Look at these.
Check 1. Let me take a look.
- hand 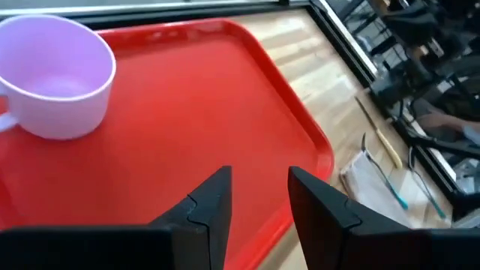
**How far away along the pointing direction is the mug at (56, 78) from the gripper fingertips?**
0.164 metres.

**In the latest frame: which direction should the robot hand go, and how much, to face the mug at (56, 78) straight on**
Left 0.207 metres and up 0.027 metres.

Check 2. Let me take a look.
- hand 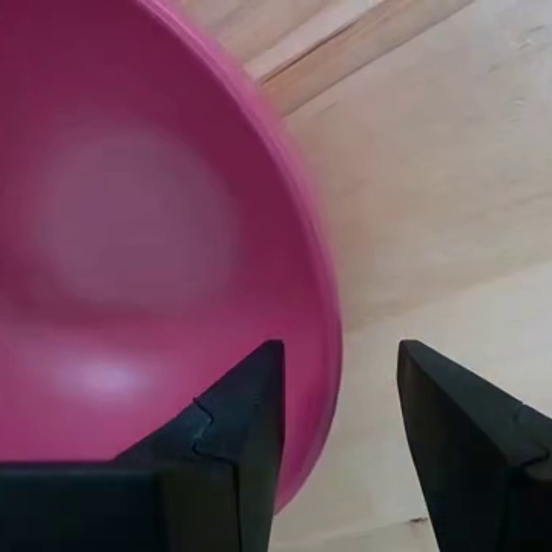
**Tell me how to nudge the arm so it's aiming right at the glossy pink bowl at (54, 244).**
Left 0.103 metres and up 0.005 metres.

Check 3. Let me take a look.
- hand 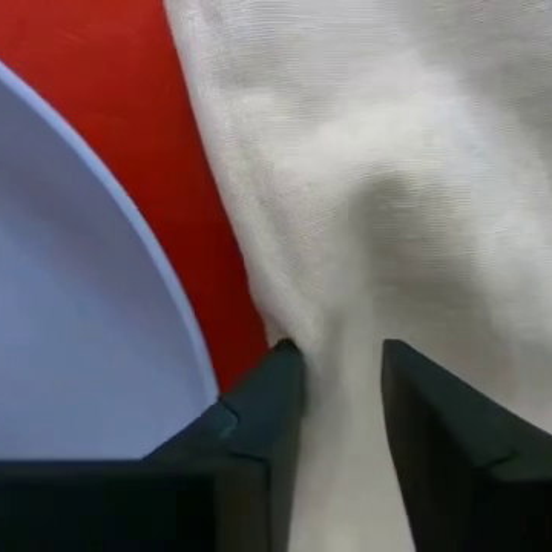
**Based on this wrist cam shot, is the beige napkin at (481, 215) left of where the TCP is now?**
No.

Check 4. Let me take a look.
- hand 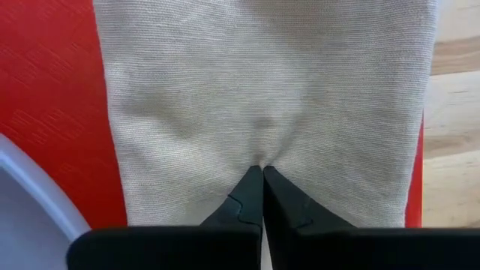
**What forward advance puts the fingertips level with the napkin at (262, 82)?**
0.009 metres.

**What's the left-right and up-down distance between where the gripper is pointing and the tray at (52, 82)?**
Left 0.082 metres and up 0.044 metres.

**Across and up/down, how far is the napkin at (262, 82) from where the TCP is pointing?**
Left 0.001 metres and up 0.042 metres.

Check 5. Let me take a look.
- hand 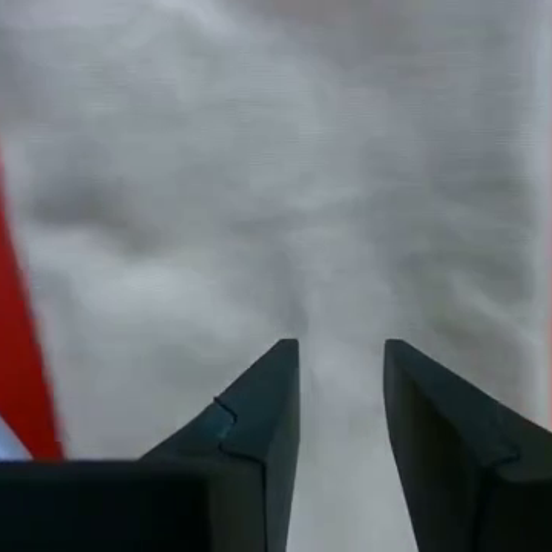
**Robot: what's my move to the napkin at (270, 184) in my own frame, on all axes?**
Left 0.018 metres, up 0.036 metres and forward 0.027 metres.

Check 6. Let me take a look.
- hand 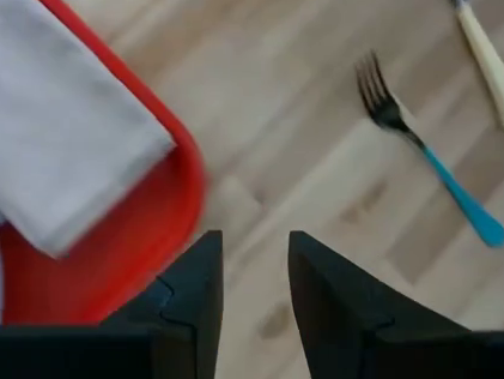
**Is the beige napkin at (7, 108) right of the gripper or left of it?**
Left.

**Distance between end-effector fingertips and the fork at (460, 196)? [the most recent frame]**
0.292 metres.

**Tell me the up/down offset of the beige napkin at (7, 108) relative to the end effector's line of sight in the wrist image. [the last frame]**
Up 0.014 metres.

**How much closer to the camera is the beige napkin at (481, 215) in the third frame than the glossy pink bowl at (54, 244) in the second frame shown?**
0.063 metres.

